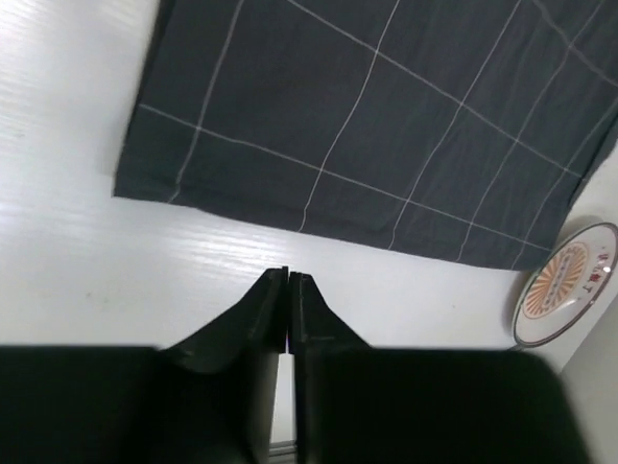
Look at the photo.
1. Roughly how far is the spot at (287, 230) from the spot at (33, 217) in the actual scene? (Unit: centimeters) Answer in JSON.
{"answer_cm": 16.5}
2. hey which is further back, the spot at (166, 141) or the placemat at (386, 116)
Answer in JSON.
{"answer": "placemat at (386, 116)"}
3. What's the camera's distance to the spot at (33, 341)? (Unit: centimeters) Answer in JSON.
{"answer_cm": 26.4}
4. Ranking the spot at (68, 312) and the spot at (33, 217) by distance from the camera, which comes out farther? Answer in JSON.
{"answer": "spot at (68, 312)"}
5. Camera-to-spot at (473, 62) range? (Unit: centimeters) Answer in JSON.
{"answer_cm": 31.6}
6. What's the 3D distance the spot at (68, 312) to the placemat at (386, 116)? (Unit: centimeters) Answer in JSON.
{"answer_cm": 25.9}
